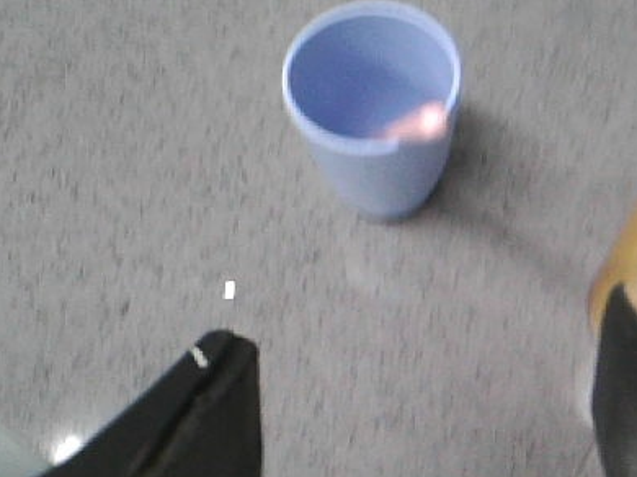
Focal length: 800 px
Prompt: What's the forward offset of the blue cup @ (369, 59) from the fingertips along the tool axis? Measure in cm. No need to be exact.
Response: 28

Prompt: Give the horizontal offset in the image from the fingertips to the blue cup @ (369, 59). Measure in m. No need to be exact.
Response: 0.02 left

